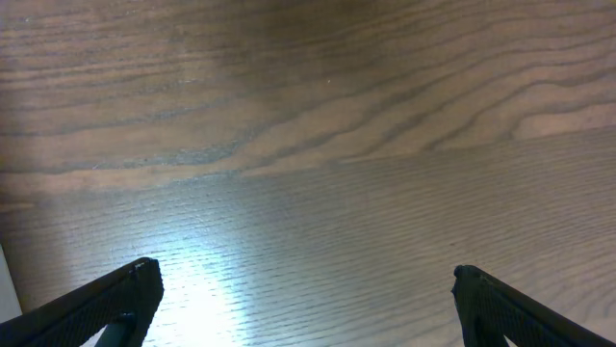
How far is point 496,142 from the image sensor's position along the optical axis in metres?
0.25

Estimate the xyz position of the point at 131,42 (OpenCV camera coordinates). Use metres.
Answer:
(-0.116, -0.086, 0.207)

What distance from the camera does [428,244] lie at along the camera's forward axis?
0.841ft

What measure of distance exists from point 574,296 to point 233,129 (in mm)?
337

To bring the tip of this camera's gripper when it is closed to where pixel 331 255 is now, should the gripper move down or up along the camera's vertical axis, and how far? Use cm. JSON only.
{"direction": "down", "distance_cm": 3.1}

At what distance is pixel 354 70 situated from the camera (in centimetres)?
23.0

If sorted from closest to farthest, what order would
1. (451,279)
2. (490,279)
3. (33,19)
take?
1. (490,279)
2. (33,19)
3. (451,279)

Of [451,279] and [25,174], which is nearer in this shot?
[25,174]

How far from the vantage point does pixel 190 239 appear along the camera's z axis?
22.9cm

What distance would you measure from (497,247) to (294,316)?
182mm

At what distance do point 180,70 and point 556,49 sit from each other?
29.2 centimetres

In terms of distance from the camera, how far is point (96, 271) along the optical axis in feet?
0.73

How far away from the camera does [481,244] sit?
0.865 ft

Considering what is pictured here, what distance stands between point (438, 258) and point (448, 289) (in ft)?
0.10

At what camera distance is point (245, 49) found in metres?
0.22

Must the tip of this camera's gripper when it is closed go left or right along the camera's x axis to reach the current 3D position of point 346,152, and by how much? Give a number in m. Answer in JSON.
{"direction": "right", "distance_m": 0.031}

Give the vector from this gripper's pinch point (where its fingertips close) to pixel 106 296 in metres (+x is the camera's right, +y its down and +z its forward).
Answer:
(-0.047, -0.005, -0.021)

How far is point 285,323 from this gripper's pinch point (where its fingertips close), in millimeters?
176

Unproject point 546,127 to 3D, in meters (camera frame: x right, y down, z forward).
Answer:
(0.201, -0.037, 0.257)

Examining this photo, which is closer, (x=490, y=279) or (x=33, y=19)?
(x=490, y=279)

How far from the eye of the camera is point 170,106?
0.706 ft

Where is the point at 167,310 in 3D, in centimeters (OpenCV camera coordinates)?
(-10.3, 10.4, 23.4)

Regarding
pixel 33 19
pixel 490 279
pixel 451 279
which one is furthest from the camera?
pixel 451 279

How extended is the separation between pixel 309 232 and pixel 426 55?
16.2cm

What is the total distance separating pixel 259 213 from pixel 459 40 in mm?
201

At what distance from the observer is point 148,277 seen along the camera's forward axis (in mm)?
92

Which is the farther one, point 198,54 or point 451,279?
point 451,279
